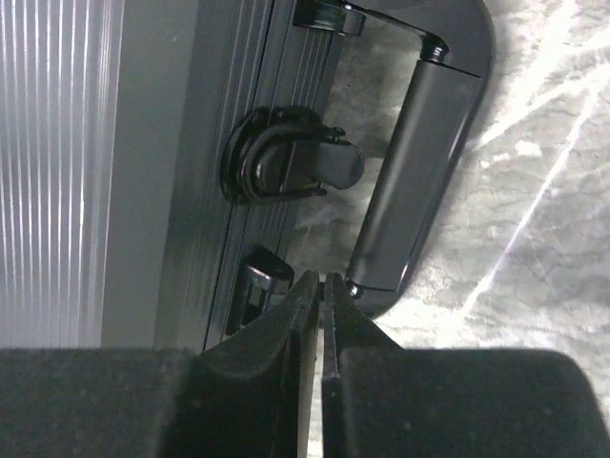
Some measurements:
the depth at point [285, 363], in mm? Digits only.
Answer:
74
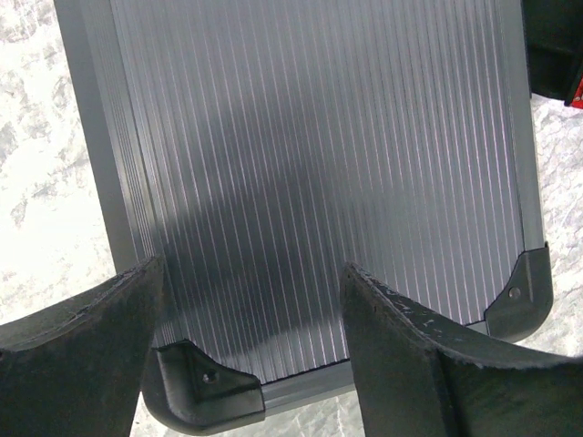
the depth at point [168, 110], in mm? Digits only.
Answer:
150
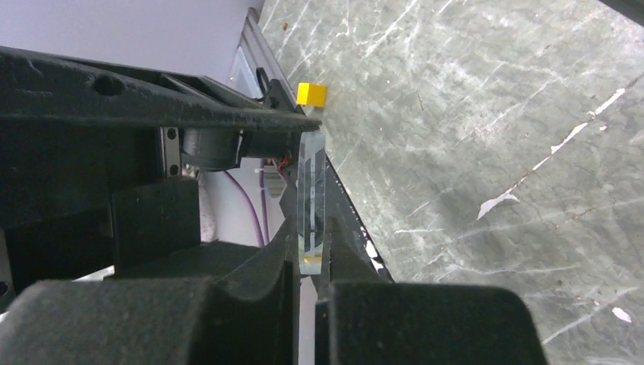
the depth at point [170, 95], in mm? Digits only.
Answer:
124
